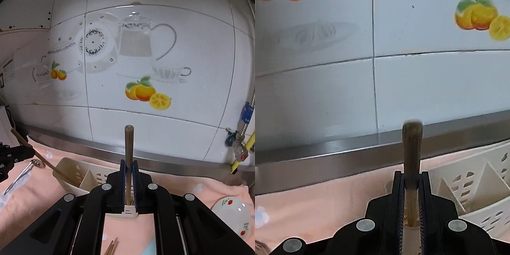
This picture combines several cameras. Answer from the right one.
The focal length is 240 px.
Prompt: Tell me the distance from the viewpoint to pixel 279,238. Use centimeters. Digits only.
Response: 30.1

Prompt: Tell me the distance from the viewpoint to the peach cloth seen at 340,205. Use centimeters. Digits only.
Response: 31.8

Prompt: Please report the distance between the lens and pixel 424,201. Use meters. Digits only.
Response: 0.094

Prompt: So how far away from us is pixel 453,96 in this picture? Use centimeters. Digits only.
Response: 32.2

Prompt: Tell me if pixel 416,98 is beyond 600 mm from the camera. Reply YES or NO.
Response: NO

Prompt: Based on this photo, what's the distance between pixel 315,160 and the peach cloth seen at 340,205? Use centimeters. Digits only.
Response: 7.4

